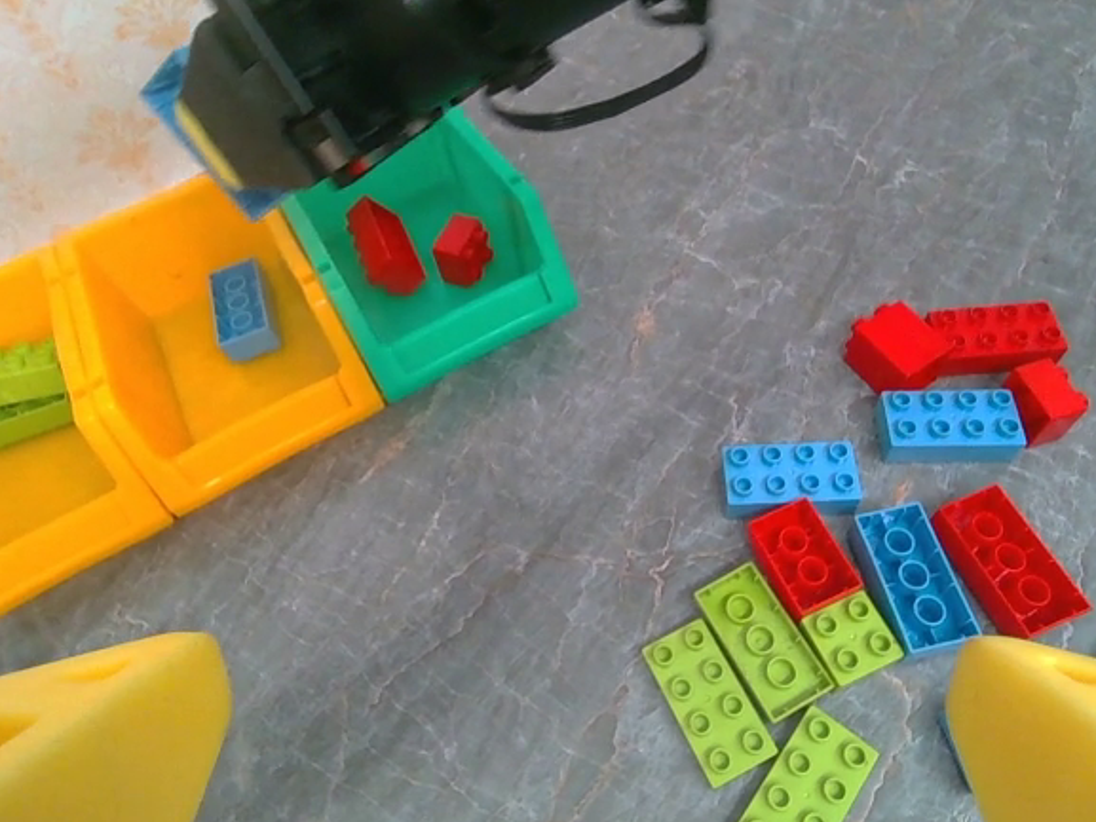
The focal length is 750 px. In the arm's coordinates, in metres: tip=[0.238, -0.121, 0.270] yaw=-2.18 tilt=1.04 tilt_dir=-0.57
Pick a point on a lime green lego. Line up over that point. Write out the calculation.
Lime green lego: pixel (718, 718)
Spot straight below the gripper: (640, 817)
Error right in the picture ≈ 0.036 m
Error up in the picture ≈ 0.037 m
Picture right, in the arm's axes = (cos(yaw), sin(yaw)) = (cos(-2.18), sin(-2.18)) = (-0.572, -0.820)
Picture up, in the arm's axes = (-sin(yaw), cos(yaw)) = (0.820, -0.572)
Move = error right · picture right + error up · picture up = 0.036 · (-0.572, -0.820) + 0.037 · (0.820, -0.572) = (0.010, -0.051) m
Target = tip + move = (0.238, -0.121) + (0.010, -0.051) = (0.248, -0.172) m
Length of the move = √(0.010² + (-0.051)²) = 0.052 m
Already lined up (within 0.02 m)? 0.052 ≥ 0.02, so no
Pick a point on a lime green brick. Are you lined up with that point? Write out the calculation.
Lime green brick: pixel (810, 788)
Spot straight below the gripper: (640, 817)
Error right in the picture ≈ 0.070 m
Error up in the picture ≈ 0.010 m
Picture right, in the arm's axes = (cos(yaw), sin(yaw)) = (cos(-2.18), sin(-2.18)) = (-0.572, -0.820)
Picture up, in the arm's axes = (-sin(yaw), cos(yaw)) = (0.820, -0.572)
Move = error right · picture right + error up · picture up = 0.070 · (-0.572, -0.820) + 0.010 · (0.820, -0.572) = (-0.032, -0.063) m
Target = tip + move = (0.238, -0.121) + (-0.032, -0.063) = (0.206, -0.184) m
Length of the move = √((-0.032)² + (-0.063)²) = 0.071 m
Lined up (within 0.02 m)? 0.071 ≥ 0.02, so no
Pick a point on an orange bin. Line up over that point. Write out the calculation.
Orange bin: pixel (139, 352)
Spot straight below the gripper: (640, 817)
Error right in the picture ≈ -0.277 m
Error up in the picture ≈ 0.235 m
Picture right, in the arm's axes = (cos(yaw), sin(yaw)) = (cos(-2.18), sin(-2.18)) = (-0.572, -0.820)
Picture up, in the arm's axes = (-sin(yaw), cos(yaw)) = (0.820, -0.572)
Move = error right · picture right + error up · picture up = -0.277 · (-0.572, -0.820) + 0.235 · (0.820, -0.572) = (0.351, 0.093) m
Target = tip + move = (0.238, -0.121) + (0.351, 0.093) = (0.589, -0.028) m
Length of the move = √(0.351² + 0.093²) = 0.363 m
Already lined up (within 0.02 m)? 0.363 ≥ 0.02, so no
